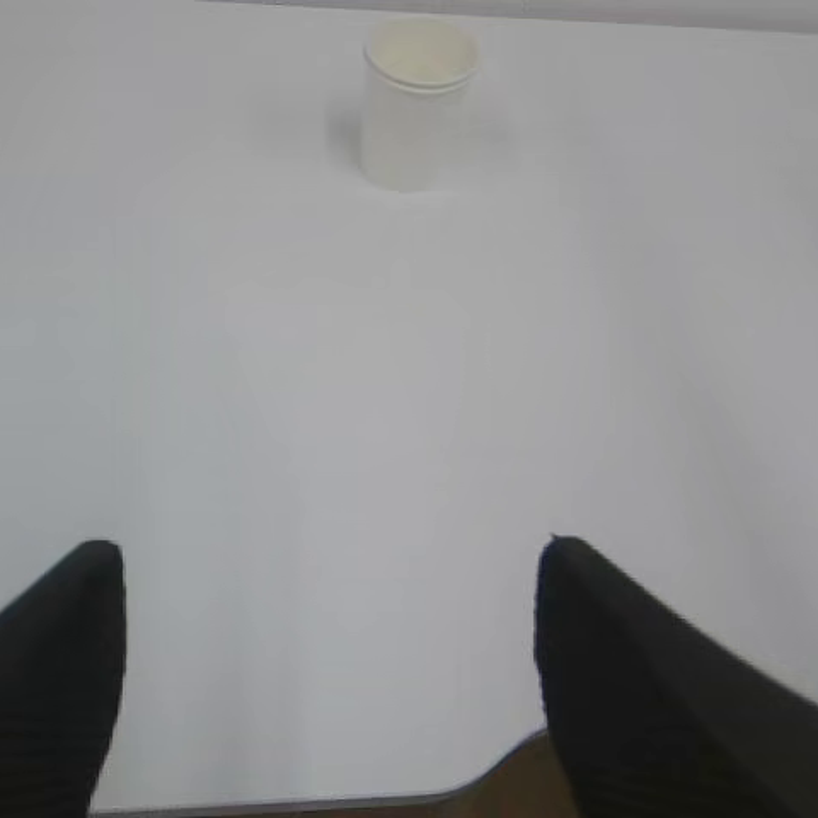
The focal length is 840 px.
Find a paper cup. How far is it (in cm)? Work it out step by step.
Position in the image: (421, 60)
Edges: (364, 102), (453, 106)
Apparent size = √((453 - 364)² + (106 - 102)²) = 89 px
True size ≈ 5.2 cm
Distance from the camera = focal length · true size / apparent size = 840 · 5.2 / 89 = 49.1 cm
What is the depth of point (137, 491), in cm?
39.5
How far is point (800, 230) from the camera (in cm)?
55.4
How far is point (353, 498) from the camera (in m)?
0.402
